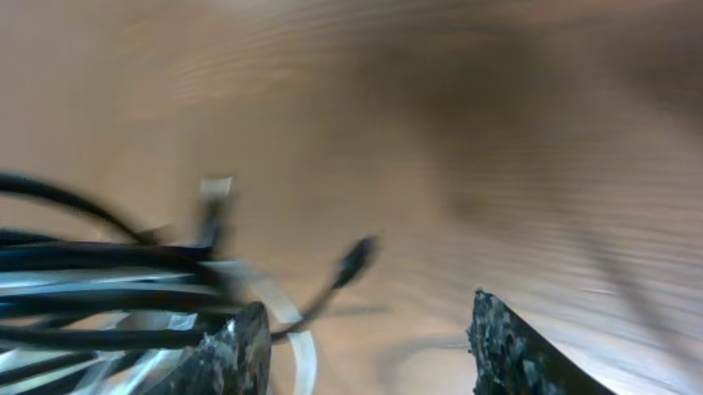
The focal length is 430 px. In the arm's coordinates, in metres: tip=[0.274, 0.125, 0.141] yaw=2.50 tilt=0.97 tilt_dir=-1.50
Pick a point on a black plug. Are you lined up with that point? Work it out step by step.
Black plug: at (353, 260)
Where the gripper would land if lowered straight down: (578, 319)
Error right in the picture ≈ -0.150 m
Error up in the picture ≈ 0.035 m
Picture right, in the arm's axes = (cos(yaw), sin(yaw)) = (cos(2.50), sin(2.50)) = (-0.801, 0.598)
Picture up, in the arm's axes = (-sin(yaw), cos(yaw)) = (-0.598, -0.801)
Move = error right × picture right + error up × picture up = -0.150 × (-0.801, 0.598) + 0.035 × (-0.598, -0.801) = (0.099, -0.118) m
Target = tip + move = (0.274, 0.125) + (0.099, -0.118) = (0.373, 0.007) m
Length of the move = √(0.099² + (-0.118)²) = 0.154 m
Lined up (within 0.02 m)? 0.154 ≥ 0.02, so no
